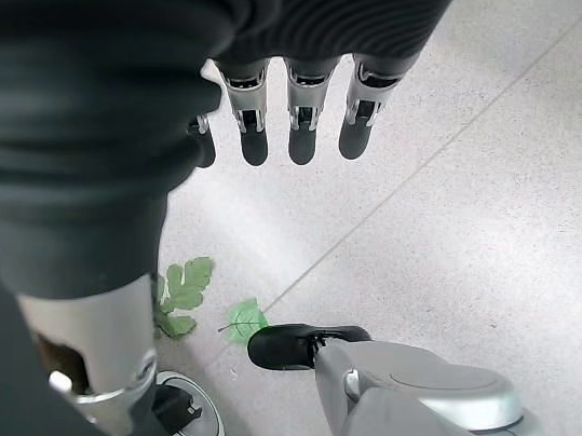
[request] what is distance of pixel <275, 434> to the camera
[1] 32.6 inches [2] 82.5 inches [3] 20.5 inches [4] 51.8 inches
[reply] 3
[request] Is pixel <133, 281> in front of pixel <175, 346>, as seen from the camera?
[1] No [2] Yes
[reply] 2
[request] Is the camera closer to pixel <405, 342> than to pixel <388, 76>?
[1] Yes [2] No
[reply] 2
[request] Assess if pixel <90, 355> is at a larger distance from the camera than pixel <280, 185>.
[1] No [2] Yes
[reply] 1
